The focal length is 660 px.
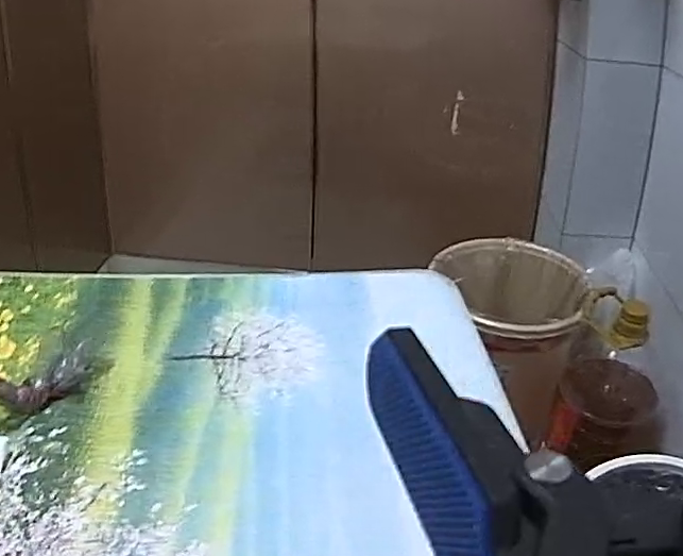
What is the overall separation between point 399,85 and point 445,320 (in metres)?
0.705

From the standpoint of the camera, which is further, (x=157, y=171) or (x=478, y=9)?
(x=157, y=171)

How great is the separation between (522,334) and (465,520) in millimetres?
844

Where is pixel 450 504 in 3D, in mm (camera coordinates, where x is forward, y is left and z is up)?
(90, -17, -33)

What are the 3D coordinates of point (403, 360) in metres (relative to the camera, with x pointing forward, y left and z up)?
(0.113, -0.011, -0.014)

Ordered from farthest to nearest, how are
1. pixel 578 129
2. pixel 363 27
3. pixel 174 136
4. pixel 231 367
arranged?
pixel 174 136 → pixel 363 27 → pixel 578 129 → pixel 231 367

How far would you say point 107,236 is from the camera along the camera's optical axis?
53.95 inches

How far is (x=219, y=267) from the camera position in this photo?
4.565 feet

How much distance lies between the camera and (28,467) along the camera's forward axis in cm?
39.3

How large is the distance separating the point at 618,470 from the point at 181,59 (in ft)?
3.349

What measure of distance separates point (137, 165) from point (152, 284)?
75.9cm

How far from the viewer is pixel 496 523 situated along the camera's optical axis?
0.080m

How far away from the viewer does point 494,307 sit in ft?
3.728

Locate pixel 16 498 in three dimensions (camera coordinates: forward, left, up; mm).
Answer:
(368, 197, -151)

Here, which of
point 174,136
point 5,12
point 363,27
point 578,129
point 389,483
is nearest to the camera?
point 389,483

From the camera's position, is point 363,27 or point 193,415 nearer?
point 193,415

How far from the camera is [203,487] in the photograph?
40.0 centimetres

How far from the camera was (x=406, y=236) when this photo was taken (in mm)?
1318

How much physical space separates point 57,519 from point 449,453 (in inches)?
13.68

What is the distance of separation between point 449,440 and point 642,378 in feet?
2.969

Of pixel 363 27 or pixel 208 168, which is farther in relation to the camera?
pixel 208 168

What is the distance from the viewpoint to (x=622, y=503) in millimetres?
85

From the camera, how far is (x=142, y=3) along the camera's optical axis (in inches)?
44.00
